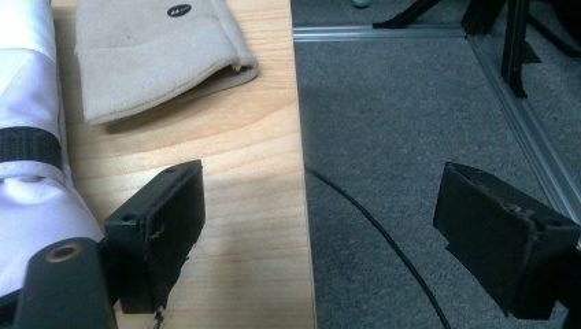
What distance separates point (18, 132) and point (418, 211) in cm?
78.4

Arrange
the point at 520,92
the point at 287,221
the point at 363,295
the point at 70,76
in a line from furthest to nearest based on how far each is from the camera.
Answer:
the point at 520,92 > the point at 363,295 > the point at 70,76 > the point at 287,221

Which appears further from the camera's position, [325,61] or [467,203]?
[325,61]

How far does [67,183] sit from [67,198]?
0.068ft

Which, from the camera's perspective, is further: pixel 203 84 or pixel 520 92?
pixel 520 92

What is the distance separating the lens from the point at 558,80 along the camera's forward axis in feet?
3.287

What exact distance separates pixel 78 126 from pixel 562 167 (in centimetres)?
109.1

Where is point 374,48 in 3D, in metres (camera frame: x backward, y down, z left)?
(-1.113, -0.433, -0.318)

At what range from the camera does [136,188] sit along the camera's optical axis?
0.123 m

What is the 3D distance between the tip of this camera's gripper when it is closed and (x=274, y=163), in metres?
0.023

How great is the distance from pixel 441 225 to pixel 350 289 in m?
0.636

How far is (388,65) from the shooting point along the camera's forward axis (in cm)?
106.1

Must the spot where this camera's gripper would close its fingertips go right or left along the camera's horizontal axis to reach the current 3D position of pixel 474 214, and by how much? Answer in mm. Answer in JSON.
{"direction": "right", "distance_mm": 39}

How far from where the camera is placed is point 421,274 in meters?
0.668

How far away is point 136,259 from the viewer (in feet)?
0.202

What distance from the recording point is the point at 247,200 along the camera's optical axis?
4.63 inches

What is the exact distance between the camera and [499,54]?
1.060 meters

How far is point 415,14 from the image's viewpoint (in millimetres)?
1106

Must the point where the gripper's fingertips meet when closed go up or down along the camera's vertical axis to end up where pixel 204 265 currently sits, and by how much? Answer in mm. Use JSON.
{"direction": "down", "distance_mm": 29}

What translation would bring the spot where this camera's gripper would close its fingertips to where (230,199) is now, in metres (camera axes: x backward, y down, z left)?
(-0.006, 0.007, 0.032)

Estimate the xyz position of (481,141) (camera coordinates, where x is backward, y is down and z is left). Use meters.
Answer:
(-0.870, -0.066, -0.563)

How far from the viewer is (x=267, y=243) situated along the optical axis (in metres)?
0.108

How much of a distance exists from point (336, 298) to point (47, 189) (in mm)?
655

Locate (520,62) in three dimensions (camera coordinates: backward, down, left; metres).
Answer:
(-0.943, -0.325, -0.734)

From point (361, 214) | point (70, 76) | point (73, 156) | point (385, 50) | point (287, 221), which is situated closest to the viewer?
point (287, 221)

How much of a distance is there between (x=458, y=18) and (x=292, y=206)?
1425 mm

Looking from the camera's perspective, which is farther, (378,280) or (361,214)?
(361,214)
